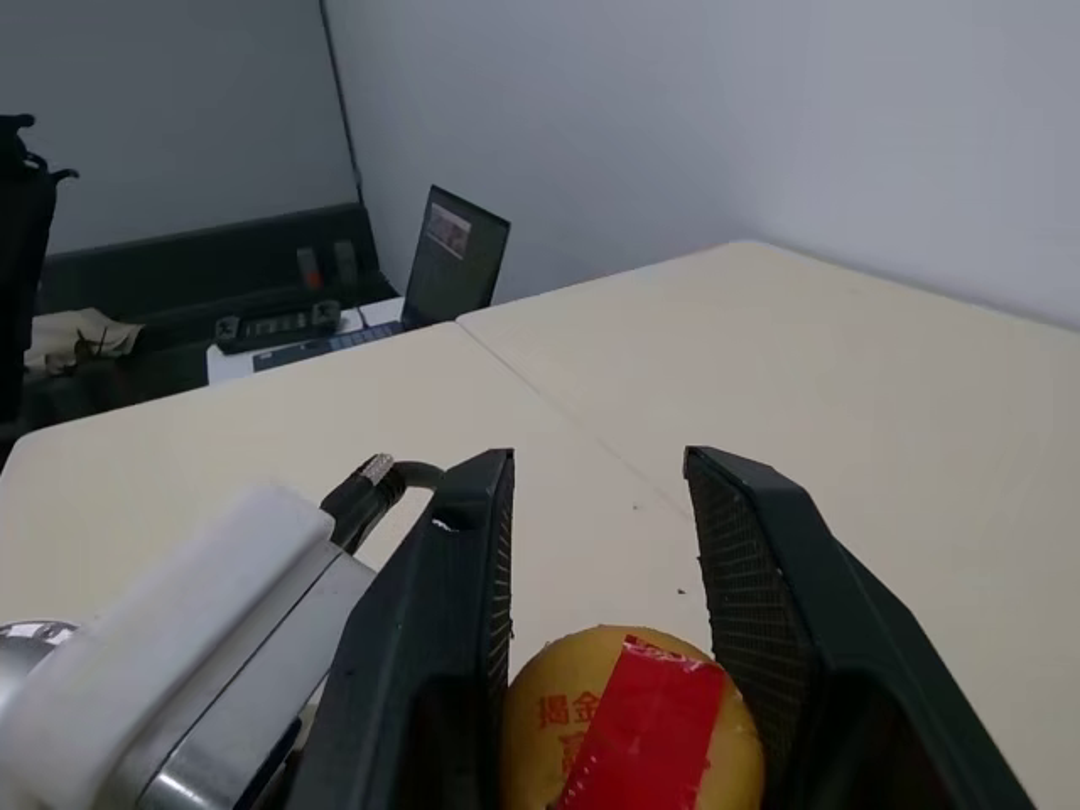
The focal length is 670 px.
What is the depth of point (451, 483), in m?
0.080
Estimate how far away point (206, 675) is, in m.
0.086
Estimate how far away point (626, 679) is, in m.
0.068
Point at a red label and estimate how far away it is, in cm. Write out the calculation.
Location: (643, 751)
Opposite edges: (593, 722), (705, 759)
Size in the image = √((705 − 593)² + (759 − 722)²) = 118 px
Physical size ≈ 1.1 cm
Distance = focal length × physical size / size in the image = 670 × 1.1 / 118 = 6.2 cm
